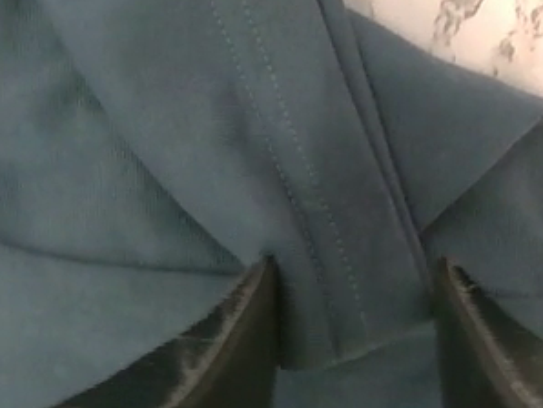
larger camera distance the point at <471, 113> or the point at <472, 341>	point at <471, 113>
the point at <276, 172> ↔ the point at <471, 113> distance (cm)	4.3
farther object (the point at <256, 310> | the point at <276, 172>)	point at <276, 172>
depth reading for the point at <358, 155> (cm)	14.3
